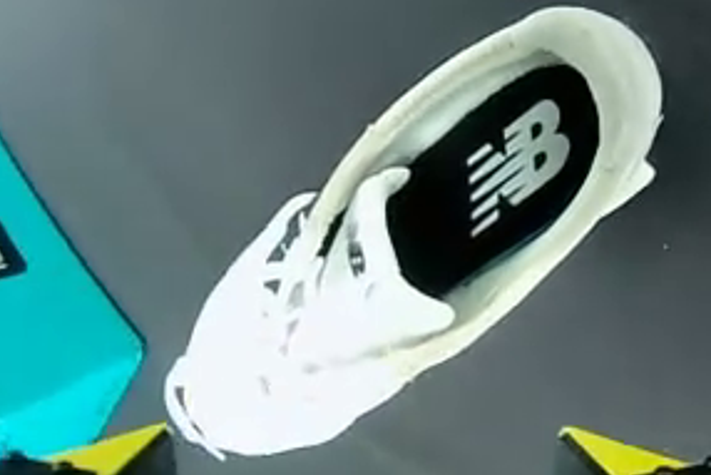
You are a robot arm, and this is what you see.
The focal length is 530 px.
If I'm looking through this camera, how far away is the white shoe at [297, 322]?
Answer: 20.5 cm
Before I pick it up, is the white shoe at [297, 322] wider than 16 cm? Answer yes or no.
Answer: No
